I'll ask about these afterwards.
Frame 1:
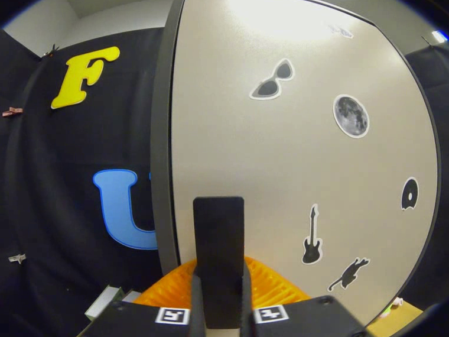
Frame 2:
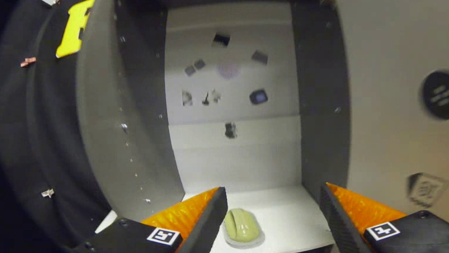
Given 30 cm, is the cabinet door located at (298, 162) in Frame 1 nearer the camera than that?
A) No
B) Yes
B
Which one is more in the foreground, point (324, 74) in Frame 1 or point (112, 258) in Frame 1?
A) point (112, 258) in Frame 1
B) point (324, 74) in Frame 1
B
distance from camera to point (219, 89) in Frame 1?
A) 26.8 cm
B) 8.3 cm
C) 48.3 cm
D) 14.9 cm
D
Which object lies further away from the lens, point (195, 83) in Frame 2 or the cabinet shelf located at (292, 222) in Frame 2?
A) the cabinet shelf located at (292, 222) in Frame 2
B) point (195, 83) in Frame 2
B
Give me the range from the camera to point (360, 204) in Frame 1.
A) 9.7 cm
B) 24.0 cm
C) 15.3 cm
C
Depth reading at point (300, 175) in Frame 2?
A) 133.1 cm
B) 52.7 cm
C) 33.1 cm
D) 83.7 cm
B
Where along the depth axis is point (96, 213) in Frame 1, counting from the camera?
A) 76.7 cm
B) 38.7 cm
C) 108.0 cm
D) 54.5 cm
D
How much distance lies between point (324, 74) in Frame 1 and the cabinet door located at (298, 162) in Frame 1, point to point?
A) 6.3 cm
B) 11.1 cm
B
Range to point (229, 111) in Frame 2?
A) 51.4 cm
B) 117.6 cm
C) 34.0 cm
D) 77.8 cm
A
